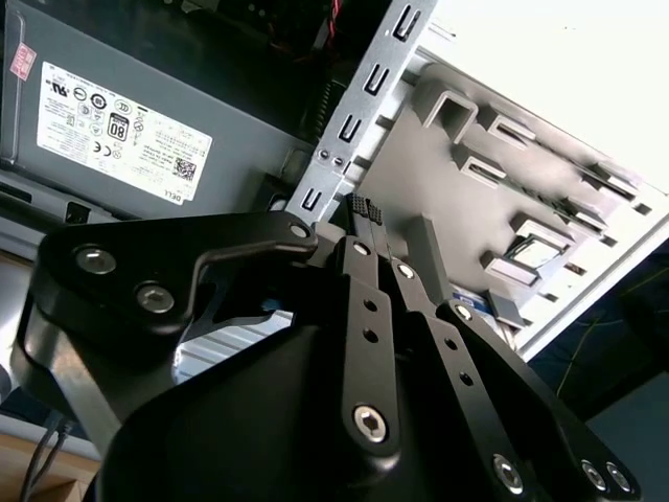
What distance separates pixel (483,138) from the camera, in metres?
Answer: 0.340 m.
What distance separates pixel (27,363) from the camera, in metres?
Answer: 0.079 m.
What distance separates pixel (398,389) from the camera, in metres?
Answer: 0.086 m.
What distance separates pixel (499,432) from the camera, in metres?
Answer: 0.075 m.
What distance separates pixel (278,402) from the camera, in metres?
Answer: 0.070 m.
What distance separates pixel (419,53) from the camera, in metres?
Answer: 0.314 m.
